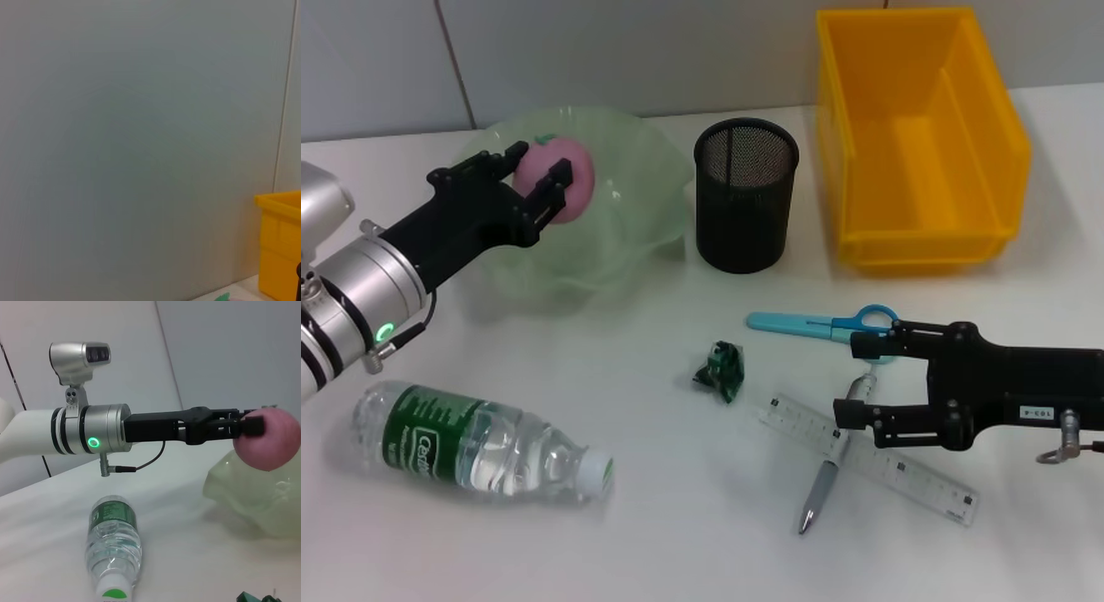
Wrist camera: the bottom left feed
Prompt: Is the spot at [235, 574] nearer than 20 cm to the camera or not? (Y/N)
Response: N

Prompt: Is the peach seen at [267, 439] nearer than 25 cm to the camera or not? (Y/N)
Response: N

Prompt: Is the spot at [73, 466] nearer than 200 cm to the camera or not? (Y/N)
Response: Y

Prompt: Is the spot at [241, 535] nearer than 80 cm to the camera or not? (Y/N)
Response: Y

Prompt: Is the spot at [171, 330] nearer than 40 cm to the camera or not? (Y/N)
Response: N

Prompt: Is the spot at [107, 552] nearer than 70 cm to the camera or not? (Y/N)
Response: Y

